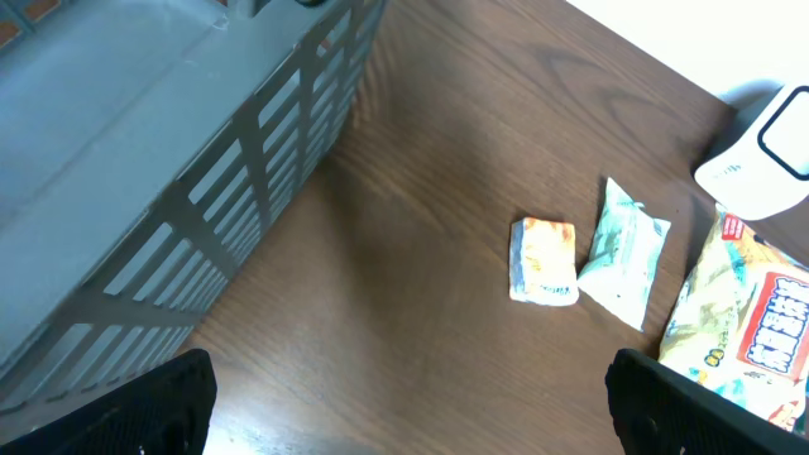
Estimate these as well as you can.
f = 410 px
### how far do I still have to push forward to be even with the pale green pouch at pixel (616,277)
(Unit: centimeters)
23.7 cm.

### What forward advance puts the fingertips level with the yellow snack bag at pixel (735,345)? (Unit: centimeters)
19.8 cm.

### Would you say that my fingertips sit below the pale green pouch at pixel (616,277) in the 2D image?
Yes.

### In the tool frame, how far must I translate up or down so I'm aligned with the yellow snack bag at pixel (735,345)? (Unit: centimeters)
Down: 17.0 cm.

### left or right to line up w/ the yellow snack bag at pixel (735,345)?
Right.

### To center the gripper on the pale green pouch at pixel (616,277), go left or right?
Right.

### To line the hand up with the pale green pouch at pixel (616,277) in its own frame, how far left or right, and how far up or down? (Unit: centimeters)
Right: 18.6 cm, down: 12.7 cm.

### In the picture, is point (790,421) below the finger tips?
Yes.

